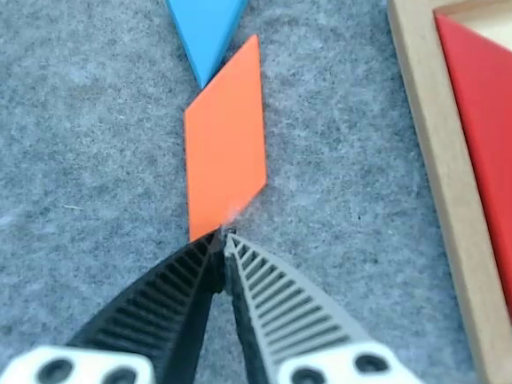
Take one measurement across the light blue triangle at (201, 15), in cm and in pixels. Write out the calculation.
Real size ~ 2.5 cm
Edges: (166, 0), (235, 30)
Size in the image = sqrt((235 - 166)**2 + (30 - 0)**2) = 75 px
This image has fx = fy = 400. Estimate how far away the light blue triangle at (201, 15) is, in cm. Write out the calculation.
Distance = focal length * real size / size in the image = 400 * 2.5 / 75 = 13.3 cm
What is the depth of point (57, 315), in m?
0.135
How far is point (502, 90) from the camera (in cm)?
11.6
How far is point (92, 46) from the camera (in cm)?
14.0
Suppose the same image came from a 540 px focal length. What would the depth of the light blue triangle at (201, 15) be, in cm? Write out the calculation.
Distance = focal length * real size / size in the image = 540 * 2.5 / 75 = 18.0 cm
